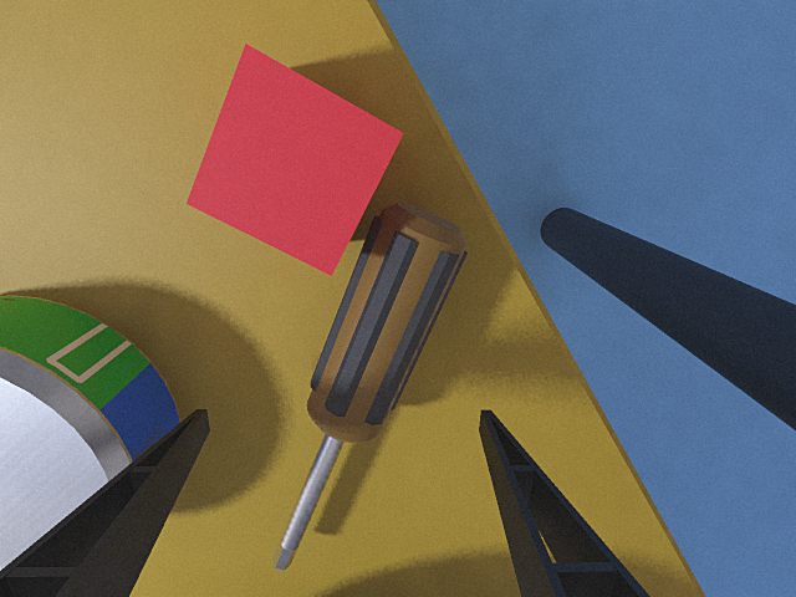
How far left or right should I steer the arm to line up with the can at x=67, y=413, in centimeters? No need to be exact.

Left by 7 centimeters

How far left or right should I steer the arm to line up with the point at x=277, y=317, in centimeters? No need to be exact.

Left by 2 centimeters

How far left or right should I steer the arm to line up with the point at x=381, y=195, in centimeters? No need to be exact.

Right by 1 centimeter

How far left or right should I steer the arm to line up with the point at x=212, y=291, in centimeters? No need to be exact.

Left by 4 centimeters

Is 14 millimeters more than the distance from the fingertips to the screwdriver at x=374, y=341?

No

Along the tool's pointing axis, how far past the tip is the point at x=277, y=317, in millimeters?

26 millimeters

